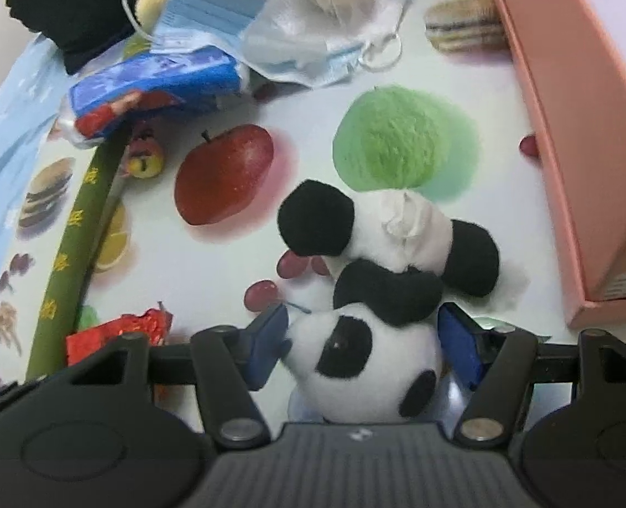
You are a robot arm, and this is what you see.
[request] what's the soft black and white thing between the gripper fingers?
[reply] a panda plush toy
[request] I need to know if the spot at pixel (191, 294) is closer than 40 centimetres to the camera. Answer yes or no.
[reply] yes
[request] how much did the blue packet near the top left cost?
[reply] i can't tell its price from the photo.
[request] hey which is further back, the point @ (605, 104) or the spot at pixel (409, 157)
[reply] the spot at pixel (409, 157)
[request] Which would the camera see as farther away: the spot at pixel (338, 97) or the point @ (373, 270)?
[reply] the spot at pixel (338, 97)
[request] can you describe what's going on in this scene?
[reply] a black gripper is reaching over a table covered in printed pictures of fruit and other food, with a black and white stuffed toy right between its fingers. around it are a green stick with yellow characters, a small shiny red wrapper, a blue packet and a face mask. a pinkish box-like object stands along the right side.
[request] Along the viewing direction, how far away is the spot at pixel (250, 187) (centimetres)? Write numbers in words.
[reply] twenty-seven centimetres
